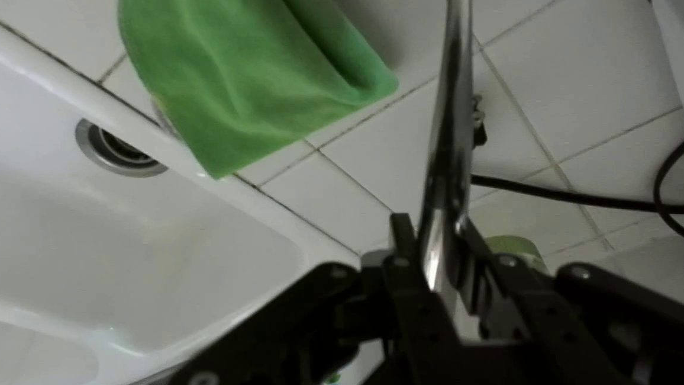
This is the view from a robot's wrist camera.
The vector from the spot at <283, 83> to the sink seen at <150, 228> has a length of 513 millimeters.
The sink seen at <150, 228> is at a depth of 636 millimeters.
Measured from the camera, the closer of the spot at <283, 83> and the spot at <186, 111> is the spot at <283, 83>.
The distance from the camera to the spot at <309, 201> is 316 millimeters.
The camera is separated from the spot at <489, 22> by 210 millimeters.
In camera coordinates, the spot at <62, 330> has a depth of 542 millimeters.
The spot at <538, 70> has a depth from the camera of 231 millimeters.
